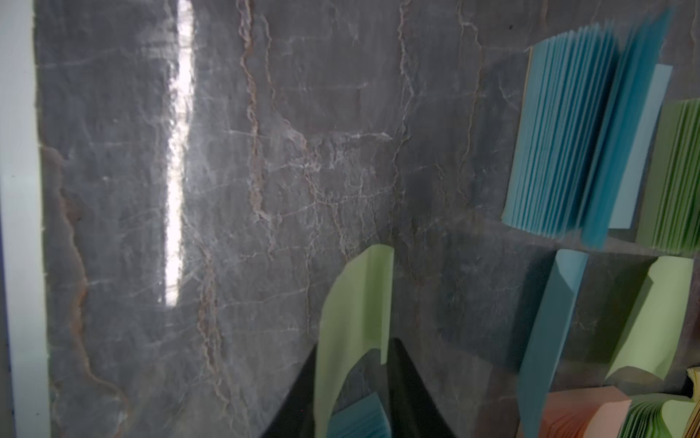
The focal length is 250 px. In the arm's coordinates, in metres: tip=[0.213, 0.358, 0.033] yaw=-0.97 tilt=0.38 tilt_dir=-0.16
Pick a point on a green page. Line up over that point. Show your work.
Green page: pixel (635, 350)
Spot straight below the gripper: (344, 316)
Offset right in the picture ≈ 0.203 m
Offset up in the picture ≈ -0.052 m
Picture right, in the arm's axes = (cos(yaw), sin(yaw)) = (cos(-0.97), sin(-0.97)) = (0.565, -0.825)
Picture up, in the arm's axes = (-sin(yaw), cos(yaw)) = (0.825, 0.565)
Move = offset right · picture right + offset up · picture up = 0.203 · (0.565, -0.825) + (-0.052) · (0.825, 0.565) = (0.072, -0.197) m
New position = tip + move = (0.213, 0.358) + (0.072, -0.197) = (0.285, 0.161) m
Length of the move = √(0.072² + (-0.197)²) = 0.210 m
Lined up to begin with (within 0.02 m)? 0.210 ≥ 0.02, so no
